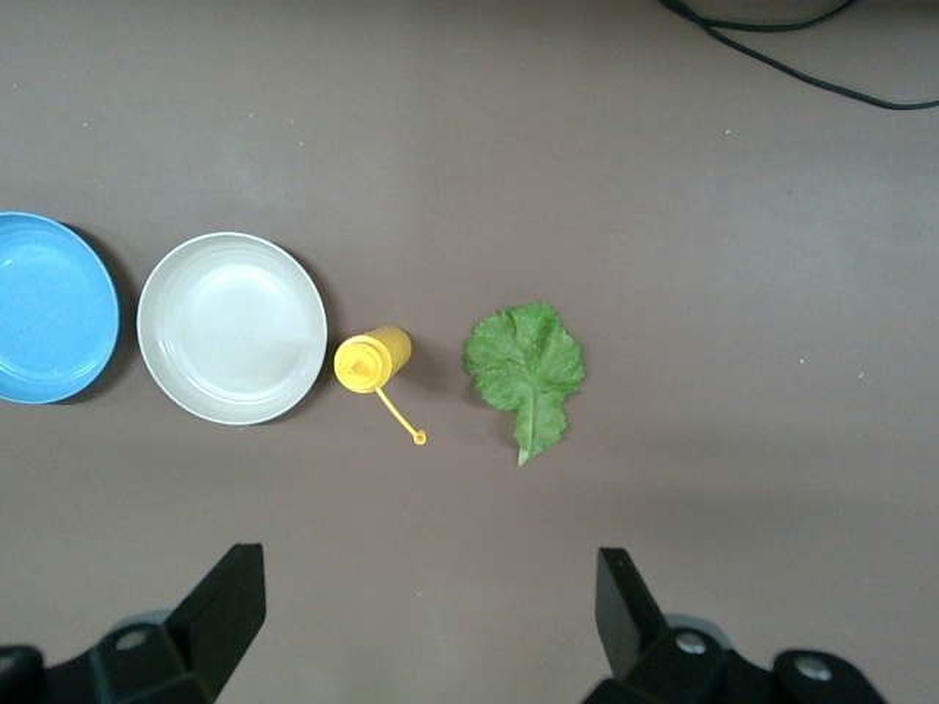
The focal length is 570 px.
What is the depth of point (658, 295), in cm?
58.8
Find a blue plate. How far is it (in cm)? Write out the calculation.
Location: (60, 319)
Endpoints: (59, 223), (59, 399)
Size in pixels = 399 − 223 = 176 px
True size ≈ 18.4 cm
Depth = focal length × true size ÷ size in pixels = 570 × 18.4 ÷ 176 = 59.6 cm
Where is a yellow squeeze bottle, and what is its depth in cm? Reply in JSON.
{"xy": [370, 358], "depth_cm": 45.0}
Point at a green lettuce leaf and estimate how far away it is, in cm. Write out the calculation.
Location: (523, 360)
Endpoints: (498, 313), (563, 429)
Size in pixels = √((563 − 498)² + (429 − 313)²) = 133 px
True size ≈ 14.1 cm
Depth = focal length × true size ÷ size in pixels = 570 × 14.1 ÷ 133 = 60.4 cm
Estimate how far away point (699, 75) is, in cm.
55.9
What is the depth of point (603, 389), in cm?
60.3
